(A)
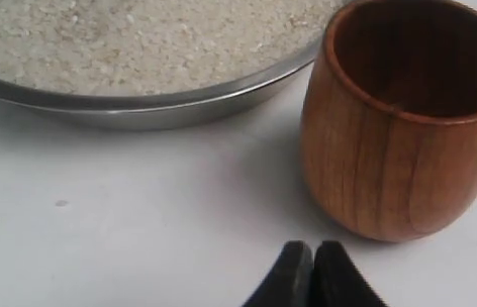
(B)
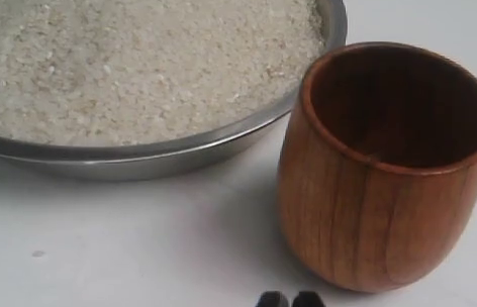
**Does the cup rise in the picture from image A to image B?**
no

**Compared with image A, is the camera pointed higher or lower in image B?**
higher

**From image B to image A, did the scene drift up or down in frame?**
up

